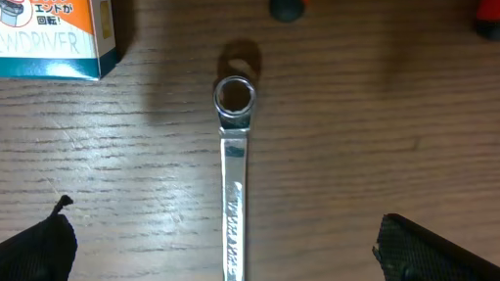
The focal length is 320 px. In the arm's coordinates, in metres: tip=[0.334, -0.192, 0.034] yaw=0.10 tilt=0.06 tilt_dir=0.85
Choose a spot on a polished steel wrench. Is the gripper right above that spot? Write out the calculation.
Polished steel wrench: at (233, 117)
Going straight down, the gripper lands at: (219, 169)
Error right in the picture ~ 0.005 m
Error up in the picture ~ 0.028 m
Picture right, in the arm's axes = (cos(yaw), sin(yaw)) = (cos(0.10), sin(0.10)) = (0.995, 0.100)
Picture up, in the arm's axes = (-sin(yaw), cos(yaw)) = (-0.100, 0.995)
Move = error right * picture right + error up * picture up = 0.005 * (0.995, 0.100) + 0.028 * (-0.100, 0.995) = (0.002, 0.028) m
Target = tip + move = (0.334, -0.192) + (0.002, 0.028) = (0.336, -0.164) m
Length of the move = sqrt(0.002**2 + 0.028**2) = 0.028 m
Lined up (within 0.02 m)? 0.028 >= 0.02, so no
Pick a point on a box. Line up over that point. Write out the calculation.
Box: at (14, 19)
Going straight down, the gripper lands at: (219, 169)
Error right in the picture ~ -0.060 m
Error up in the picture ~ 0.062 m
Picture right, in the arm's axes = (cos(yaw), sin(yaw)) = (cos(0.10), sin(0.10)) = (0.995, 0.100)
Picture up, in the arm's axes = (-sin(yaw), cos(yaw)) = (-0.100, 0.995)
Move = error right * picture right + error up * picture up = -0.060 * (0.995, 0.100) + 0.062 * (-0.100, 0.995) = (-0.066, 0.056) m
Target = tip + move = (0.334, -0.192) + (-0.066, 0.056) = (0.268, -0.136) m
Length of the move = sqrt((-0.066)**2 + 0.056**2) = 0.087 m
Lined up already (within 0.02 m)? 0.087 >= 0.02, so no
